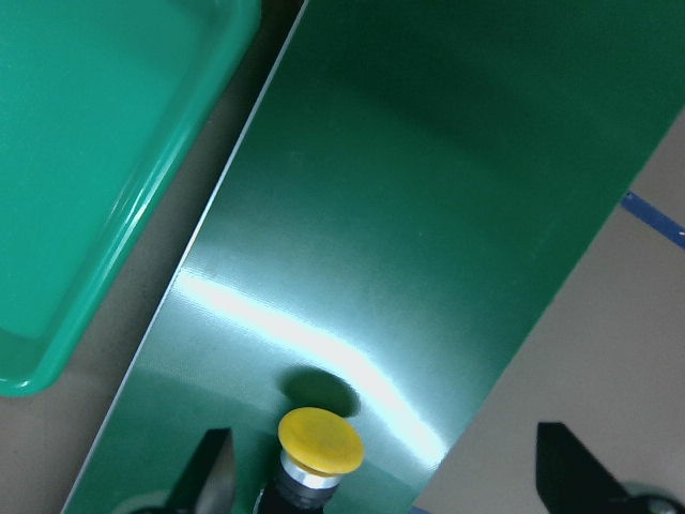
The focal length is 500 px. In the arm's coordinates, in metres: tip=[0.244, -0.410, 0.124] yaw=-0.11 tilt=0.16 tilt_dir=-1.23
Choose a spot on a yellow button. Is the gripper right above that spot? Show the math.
Yellow button: pixel (315, 436)
Going straight down, the gripper lands at: (361, 352)
Offset right in the picture ≈ -0.022 m
Offset up in the picture ≈ -0.030 m
Picture right, in the arm's axes = (cos(yaw), sin(yaw)) = (cos(-0.11), sin(-0.11)) = (0.994, -0.110)
Picture up, in the arm's axes = (-sin(yaw), cos(yaw)) = (0.110, 0.994)
Move = offset right * picture right + offset up * picture up = -0.022 * (0.994, -0.110) + (-0.030) * (0.110, 0.994) = (-0.025, -0.027) m
New position = tip + move = (0.244, -0.410) + (-0.025, -0.027) = (0.219, -0.437) m
Length of the move = sqrt((-0.025)^2 + (-0.027)^2) = 0.037 m
Lined up (within 0.02 m)? 0.037 >= 0.02, so no
